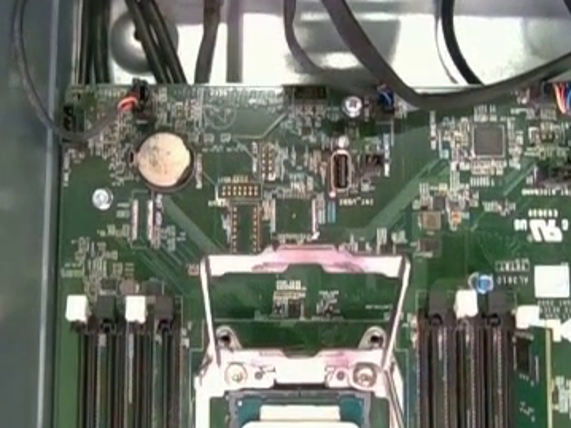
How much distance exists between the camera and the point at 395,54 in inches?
10.12

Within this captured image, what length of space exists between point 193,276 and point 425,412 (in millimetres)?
98

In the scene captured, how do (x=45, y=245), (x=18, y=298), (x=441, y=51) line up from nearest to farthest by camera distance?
(x=18, y=298) < (x=45, y=245) < (x=441, y=51)

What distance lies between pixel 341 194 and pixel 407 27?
0.077 metres

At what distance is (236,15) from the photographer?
10.18 inches

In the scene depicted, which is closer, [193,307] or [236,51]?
[193,307]

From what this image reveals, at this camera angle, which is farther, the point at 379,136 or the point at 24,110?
the point at 379,136

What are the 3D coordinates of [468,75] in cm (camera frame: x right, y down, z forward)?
(7.1, -5.4, 24.6)

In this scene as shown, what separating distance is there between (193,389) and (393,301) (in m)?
0.080

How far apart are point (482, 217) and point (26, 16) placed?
17.7 centimetres

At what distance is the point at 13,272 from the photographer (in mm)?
202

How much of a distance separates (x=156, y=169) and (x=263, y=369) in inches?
3.25

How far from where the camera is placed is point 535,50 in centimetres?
25.8

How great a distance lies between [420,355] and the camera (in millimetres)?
232

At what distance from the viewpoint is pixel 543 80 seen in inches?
9.25

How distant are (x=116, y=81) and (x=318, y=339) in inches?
5.19

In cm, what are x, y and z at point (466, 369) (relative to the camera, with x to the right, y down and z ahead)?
(6.6, 5.6, 23.0)

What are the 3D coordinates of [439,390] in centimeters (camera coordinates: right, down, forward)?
(5.6, 6.4, 23.0)

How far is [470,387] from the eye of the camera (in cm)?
23.0

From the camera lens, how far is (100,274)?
0.235 metres

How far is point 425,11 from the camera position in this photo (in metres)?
0.258

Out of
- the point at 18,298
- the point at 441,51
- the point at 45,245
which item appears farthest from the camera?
the point at 441,51
